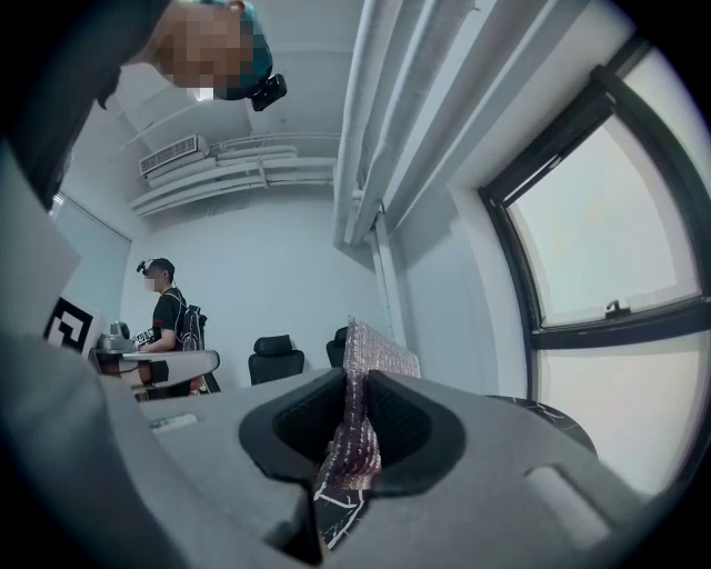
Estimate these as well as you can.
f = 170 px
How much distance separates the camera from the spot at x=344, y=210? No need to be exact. 124 centimetres
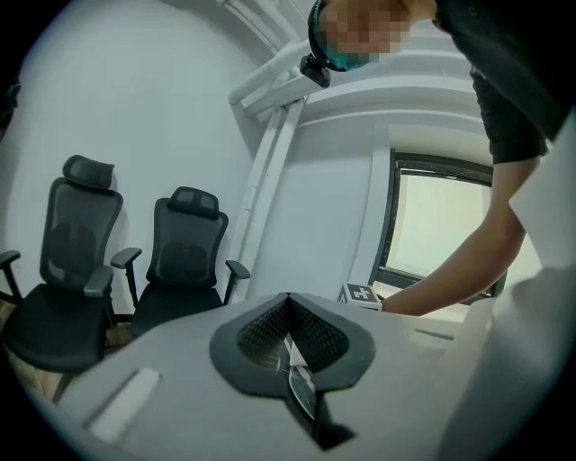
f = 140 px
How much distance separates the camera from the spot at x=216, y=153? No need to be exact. 95 centimetres
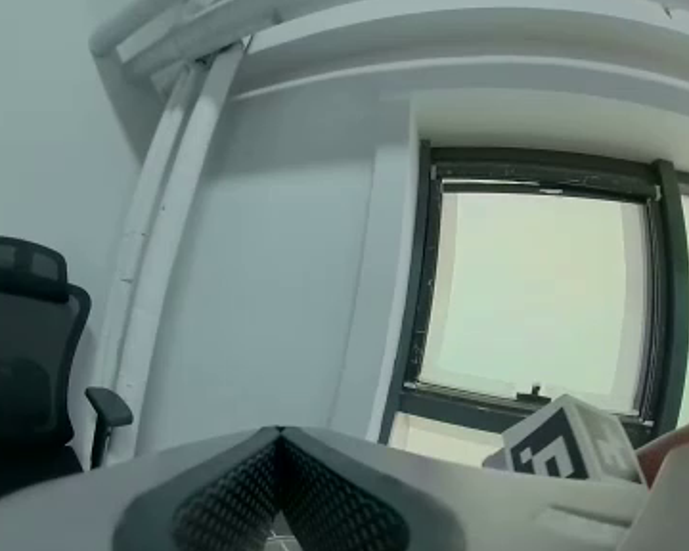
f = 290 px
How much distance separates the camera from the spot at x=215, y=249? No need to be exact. 94 centimetres
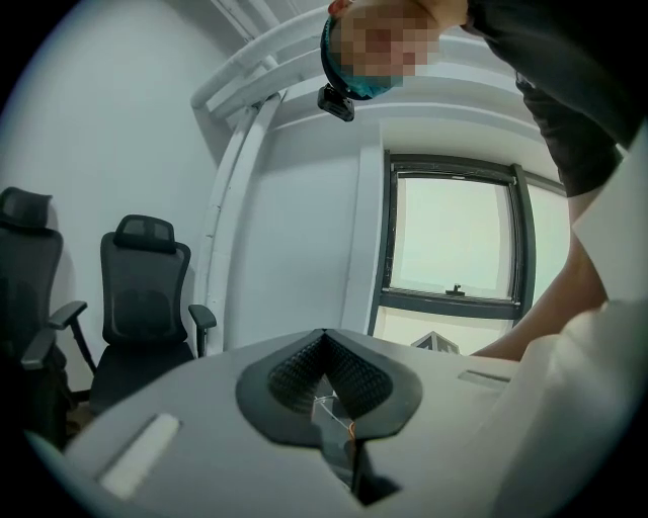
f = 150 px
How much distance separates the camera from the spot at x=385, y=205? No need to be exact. 82 centimetres
